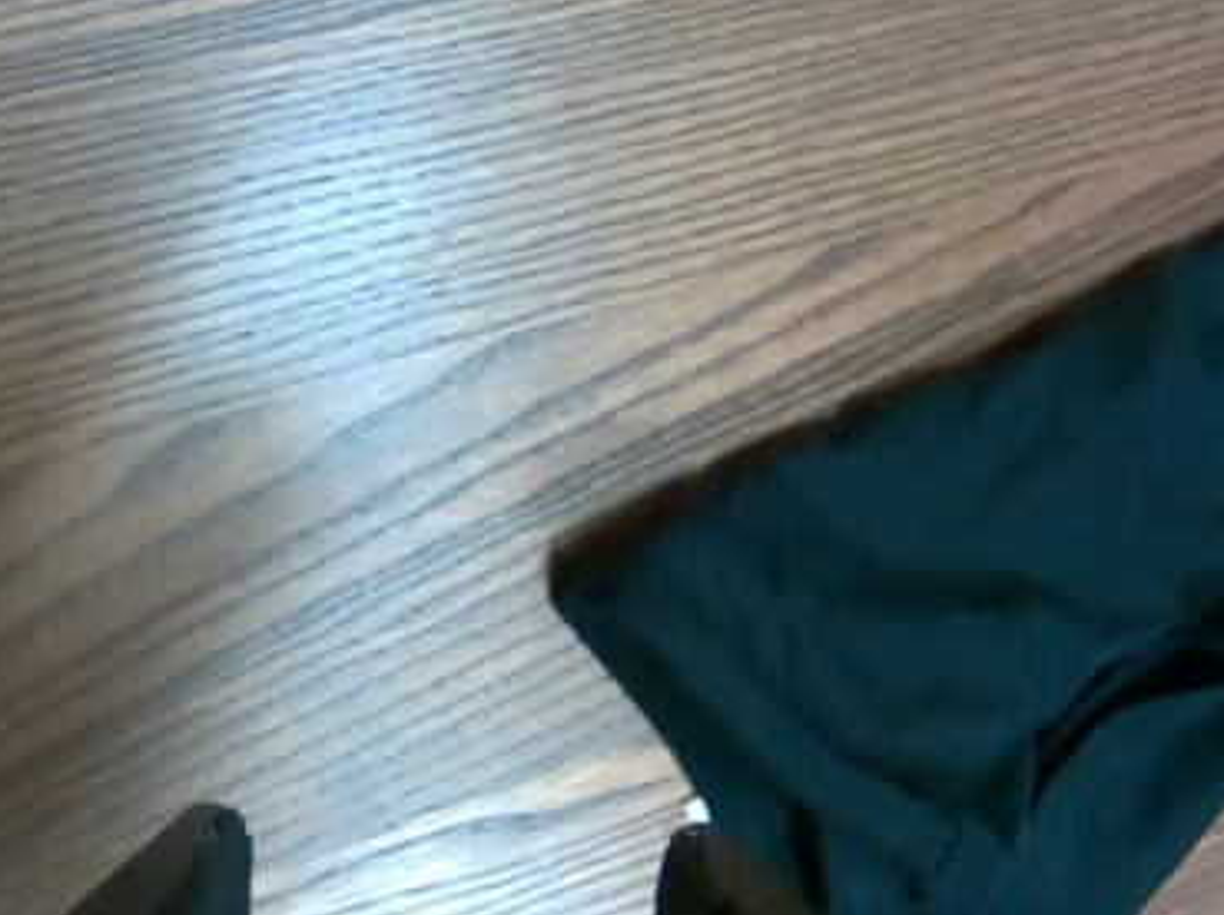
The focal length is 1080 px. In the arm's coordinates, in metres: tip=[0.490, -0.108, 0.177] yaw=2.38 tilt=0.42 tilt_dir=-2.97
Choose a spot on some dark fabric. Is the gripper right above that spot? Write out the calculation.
Dark fabric: pixel (976, 631)
Going straight down, the gripper lands at: (266, 525)
Offset right in the image ≈ 0.197 m
Offset up in the image ≈ -0.033 m
Image right, in the arm's axes = (cos(yaw), sin(yaw)) = (cos(2.38), sin(2.38)) = (-0.724, 0.690)
Image up, in the arm's axes = (-sin(yaw), cos(yaw)) = (-0.690, -0.724)
Move = offset right × image right + offset up × image up = 0.197 × (-0.724, 0.690) + (-0.033) × (-0.690, -0.724) = (-0.120, 0.160) m
Goal = tip + move = (0.490, -0.108) + (-0.120, 0.160) = (0.370, 0.052) m
Distance to move = √((-0.120)² + 0.160²) = 0.200 m
Lined up (within 0.02 m)? 0.200 ≥ 0.02, so no
